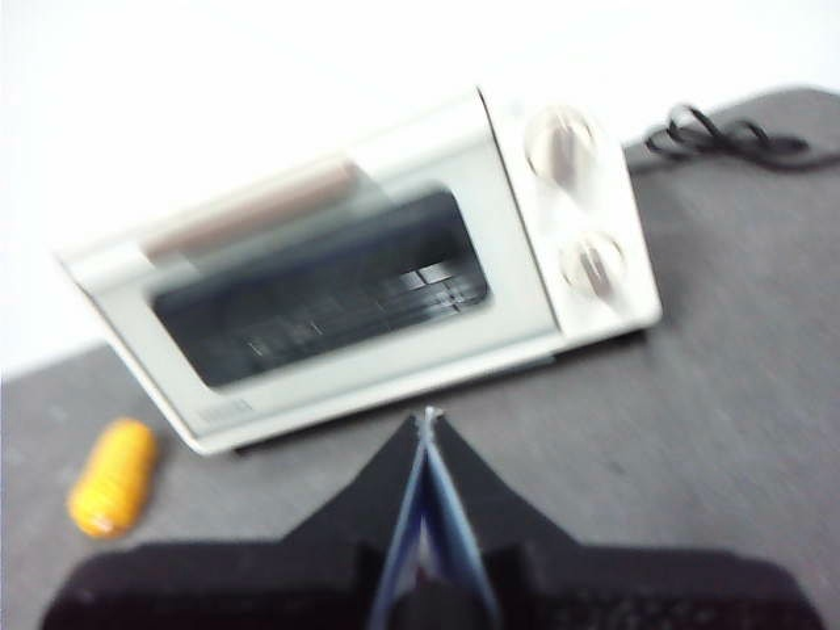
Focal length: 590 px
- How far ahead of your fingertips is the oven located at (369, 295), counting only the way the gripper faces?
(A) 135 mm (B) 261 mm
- B
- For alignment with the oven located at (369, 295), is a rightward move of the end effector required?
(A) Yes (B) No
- B
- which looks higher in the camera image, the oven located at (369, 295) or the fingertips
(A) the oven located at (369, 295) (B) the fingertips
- A
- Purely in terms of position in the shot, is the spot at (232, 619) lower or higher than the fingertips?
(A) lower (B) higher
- A
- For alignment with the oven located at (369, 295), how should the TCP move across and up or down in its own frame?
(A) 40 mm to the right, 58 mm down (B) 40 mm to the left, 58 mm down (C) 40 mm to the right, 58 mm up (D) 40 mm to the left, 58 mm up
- B
